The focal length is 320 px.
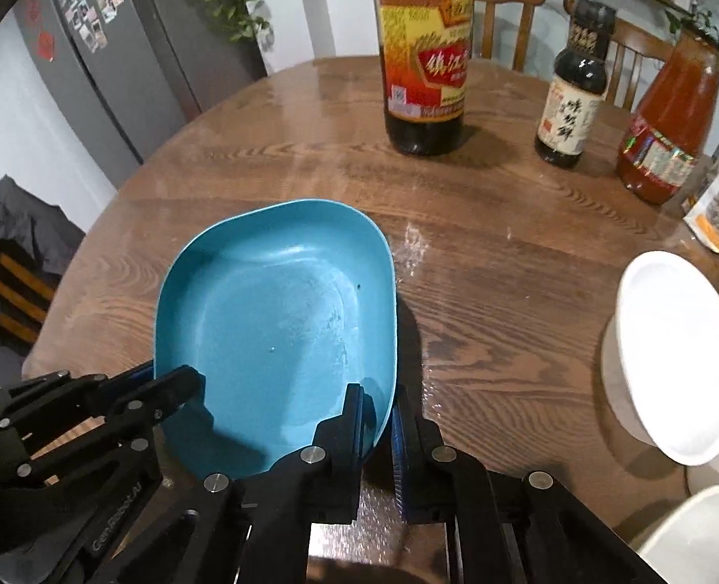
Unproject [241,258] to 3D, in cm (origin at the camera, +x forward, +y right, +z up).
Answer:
(16.5, -6.5, 1.9)

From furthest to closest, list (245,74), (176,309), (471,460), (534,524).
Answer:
(245,74)
(176,309)
(471,460)
(534,524)

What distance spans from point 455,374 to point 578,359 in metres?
0.076

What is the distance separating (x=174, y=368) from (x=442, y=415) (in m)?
0.142

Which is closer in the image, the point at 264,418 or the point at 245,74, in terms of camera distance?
the point at 264,418

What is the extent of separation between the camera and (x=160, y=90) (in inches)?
28.32

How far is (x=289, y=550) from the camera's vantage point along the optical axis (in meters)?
0.043

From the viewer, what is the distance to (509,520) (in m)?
0.056

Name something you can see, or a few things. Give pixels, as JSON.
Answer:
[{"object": "fridge", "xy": [121, 48]}]

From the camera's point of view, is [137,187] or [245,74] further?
[245,74]

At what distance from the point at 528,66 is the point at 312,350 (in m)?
1.295

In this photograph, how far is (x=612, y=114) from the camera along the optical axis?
27.5 centimetres

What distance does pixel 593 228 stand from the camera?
18.7cm

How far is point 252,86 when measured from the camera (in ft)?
1.236

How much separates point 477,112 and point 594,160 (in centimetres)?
12.8

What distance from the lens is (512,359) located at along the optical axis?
0.499ft

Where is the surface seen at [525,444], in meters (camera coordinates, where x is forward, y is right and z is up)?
(0.129, 0.083, -0.076)

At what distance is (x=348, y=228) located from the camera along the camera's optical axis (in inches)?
6.02
